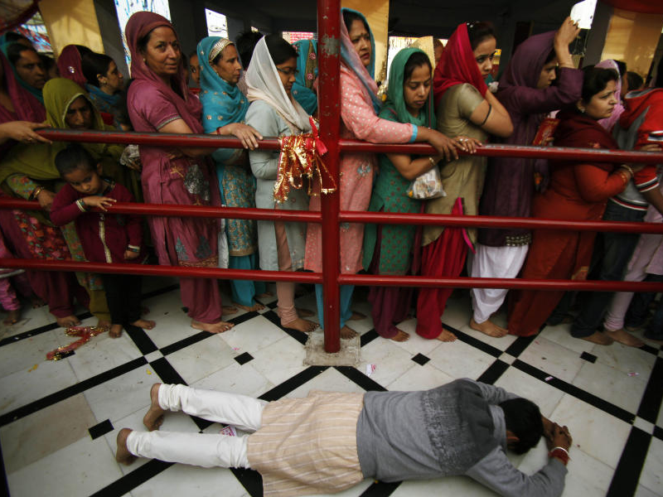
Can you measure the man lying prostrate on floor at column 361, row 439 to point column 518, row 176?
Approximately 5.0 ft

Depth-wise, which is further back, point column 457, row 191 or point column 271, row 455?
Point column 457, row 191

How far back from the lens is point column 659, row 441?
Approximately 6.1 ft

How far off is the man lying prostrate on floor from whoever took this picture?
Approximately 4.9 ft

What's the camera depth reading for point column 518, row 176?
Approximately 7.1 ft

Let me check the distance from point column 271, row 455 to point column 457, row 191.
Approximately 4.9 ft

